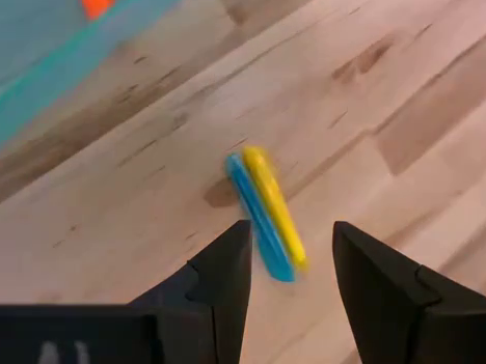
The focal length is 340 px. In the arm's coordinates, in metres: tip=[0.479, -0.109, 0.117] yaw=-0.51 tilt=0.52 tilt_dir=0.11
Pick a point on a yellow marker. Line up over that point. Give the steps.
Yellow marker: at (257, 162)
Going straight down, the gripper lands at: (214, 204)
Gap right in the picture ≈ 0.023 m
Gap up in the picture ≈ 0.025 m
Picture right, in the arm's axes = (cos(yaw), sin(yaw)) = (cos(-0.51), sin(-0.51)) = (0.873, -0.488)
Picture up, in the arm's axes = (-sin(yaw), cos(yaw)) = (0.488, 0.873)
Move = gap right × picture right + gap up × picture up = 0.023 × (0.873, -0.488) + 0.025 × (0.488, 0.873) = (0.032, 0.011) m
Goal = tip + move = (0.479, -0.109) + (0.032, 0.011) = (0.511, -0.098) m
Length of the move = √(0.032² + 0.011²) = 0.034 m
Lined up before the move (within 0.02 m)? 0.034 ≥ 0.02, so no
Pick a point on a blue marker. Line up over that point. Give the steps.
Blue marker: at (270, 244)
Going straight down, the gripper lands at: (214, 204)
Gap right in the picture ≈ 0.033 m
Gap up in the picture ≈ -0.025 m
Picture right, in the arm's axes = (cos(yaw), sin(yaw)) = (cos(-0.51), sin(-0.51)) = (0.873, -0.488)
Picture up, in the arm's axes = (-sin(yaw), cos(yaw)) = (0.488, 0.873)
Move = gap right × picture right + gap up × picture up = 0.033 × (0.873, -0.488) + (-0.025) × (0.488, 0.873) = (0.017, -0.038) m
Goal = tip + move = (0.479, -0.109) + (0.017, -0.038) = (0.496, -0.147) m
Length of the move = √(0.017² + (-0.038)²) = 0.042 m
Lined up before the move (within 0.02 m)? 0.042 ≥ 0.02, so no
